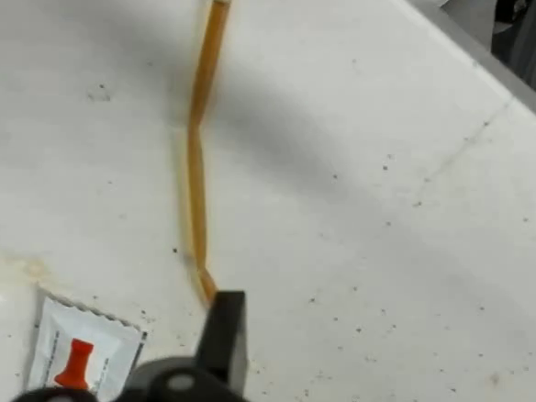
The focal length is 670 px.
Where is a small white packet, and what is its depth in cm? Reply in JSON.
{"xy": [87, 349], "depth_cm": 28.4}
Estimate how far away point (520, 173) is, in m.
0.23
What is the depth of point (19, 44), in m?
0.23
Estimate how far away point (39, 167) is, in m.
0.25
